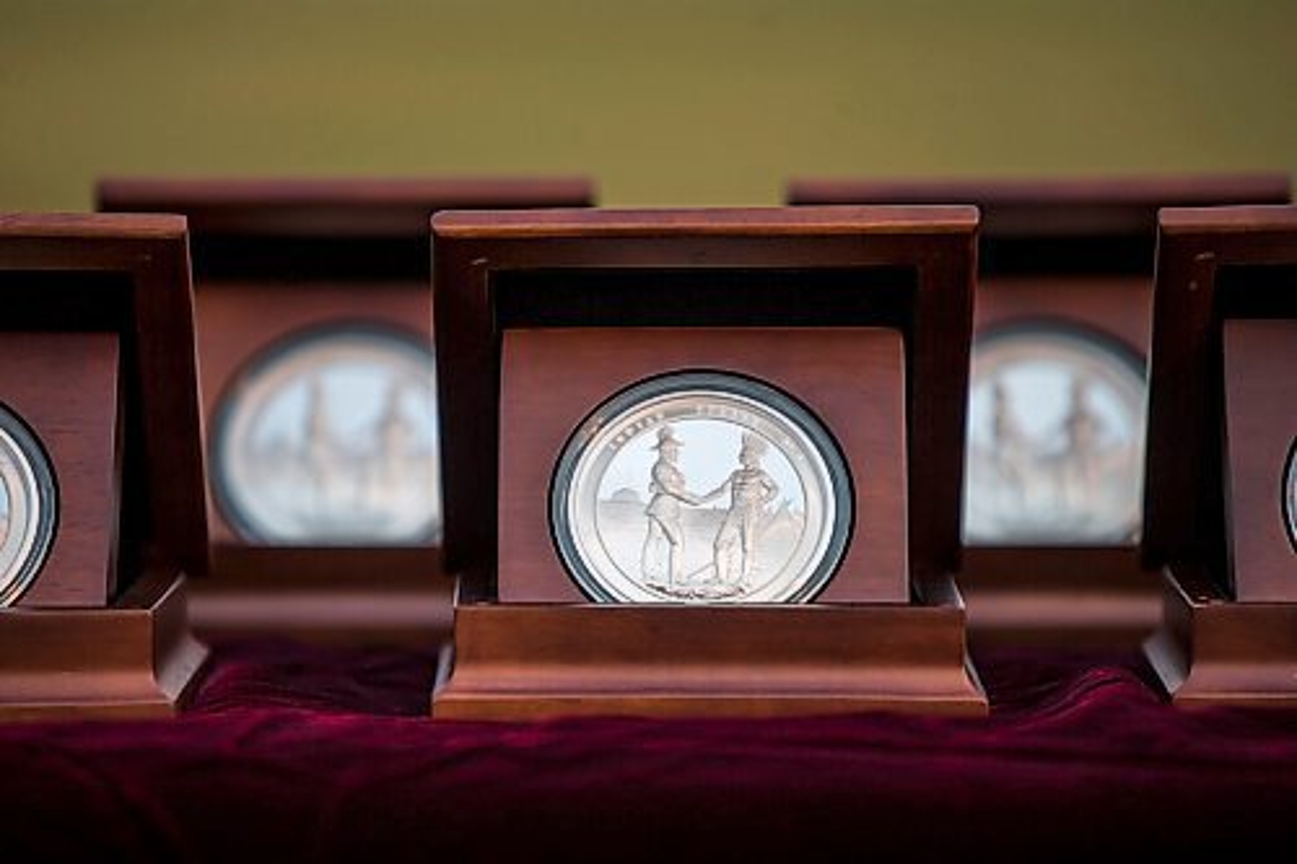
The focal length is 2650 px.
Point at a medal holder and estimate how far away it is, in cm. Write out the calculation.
Position in the image: (706, 323)
Endpoints: (447, 483), (961, 421)
Span in the image = sqrt((961 - 447)**2 + (483 - 421)**2) = 518 px
True span ~ 12.8 cm
Distance from the camera = focal length * true span / span in the image = 2650 * 12.8 / 518 = 65.5 cm
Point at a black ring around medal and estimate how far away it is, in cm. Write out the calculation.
Position in the image: (699, 387)
Endpoints: (553, 473), (846, 465)
Span in the image = sqrt((846 - 553)**2 + (473 - 465)**2) = 293 px
True span ~ 7.3 cm
Distance from the camera = focal length * true span / span in the image = 2650 * 7.3 / 293 = 66.0 cm
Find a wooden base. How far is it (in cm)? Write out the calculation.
Position in the image: (706, 662)
Endpoints: (442, 668), (966, 657)
Span in the image = sqrt((966 - 442)**2 + (668 - 657)**2) = 524 px
True span ~ 12.6 cm
Distance from the camera = focal length * true span / span in the image = 2650 * 12.6 / 524 = 63.7 cm
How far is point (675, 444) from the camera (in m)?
0.659
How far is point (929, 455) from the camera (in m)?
0.668
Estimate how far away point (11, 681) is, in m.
0.638
